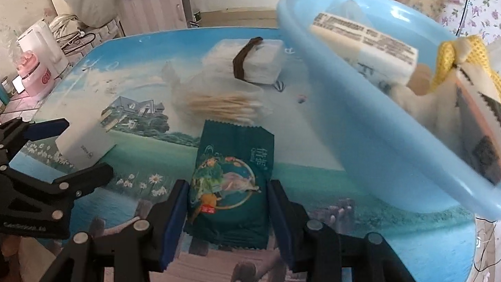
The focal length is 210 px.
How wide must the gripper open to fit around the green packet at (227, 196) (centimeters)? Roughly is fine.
4 cm.
